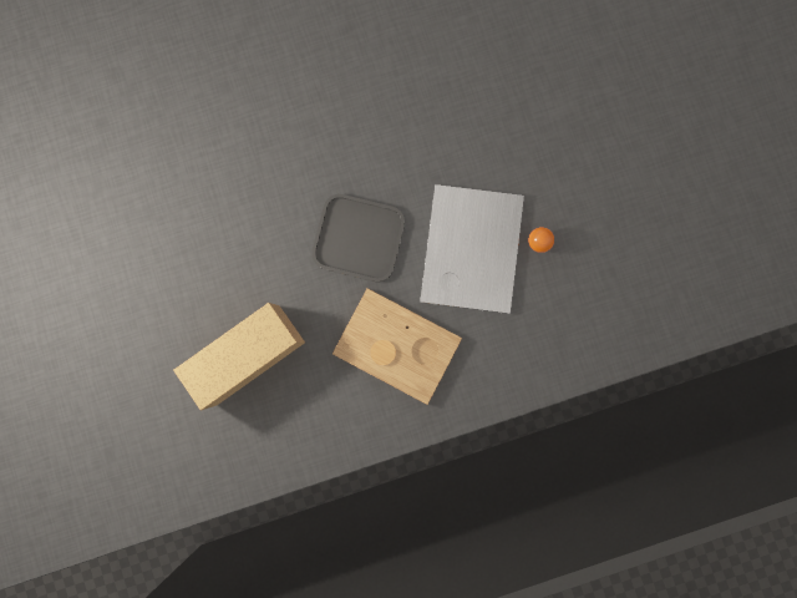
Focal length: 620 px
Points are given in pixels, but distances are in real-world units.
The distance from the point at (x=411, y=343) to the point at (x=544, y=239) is 28.3 cm.
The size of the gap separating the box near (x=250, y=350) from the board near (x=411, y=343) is 5.3 cm.
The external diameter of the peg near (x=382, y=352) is 4.3 cm.
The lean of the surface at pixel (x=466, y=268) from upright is 90 degrees.
